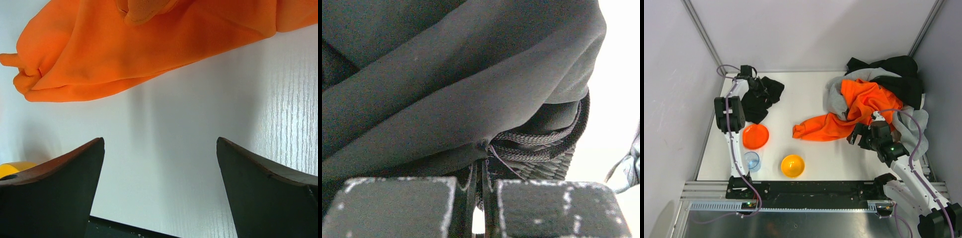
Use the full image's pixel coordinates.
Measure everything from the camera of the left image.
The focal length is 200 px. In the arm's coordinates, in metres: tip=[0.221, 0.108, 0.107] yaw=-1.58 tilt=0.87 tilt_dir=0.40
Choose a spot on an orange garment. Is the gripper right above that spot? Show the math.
Orange garment: pixel (149, 49)
Going straight down, the gripper lands at: (194, 126)
Gap right in the picture ≈ -0.046 m
Gap up in the picture ≈ 0.089 m
Picture right, in the arm's axes = (cos(yaw), sin(yaw)) = (cos(-1.58), sin(-1.58)) = (-0.009, -1.000)
Picture up, in the arm's axes = (-sin(yaw), cos(yaw)) = (1.000, -0.009)
Move = gap right · picture right + gap up · picture up = -0.046 · (-0.009, -1.000) + 0.089 · (1.000, -0.009) = (0.089, 0.045) m
Goal = tip + move = (0.221, 0.108) + (0.089, 0.045) = (0.310, 0.153) m
Distance to move = √(0.089² + 0.045²) = 0.100 m
Lined up (within 0.02 m)? 0.100 ≥ 0.02, so no
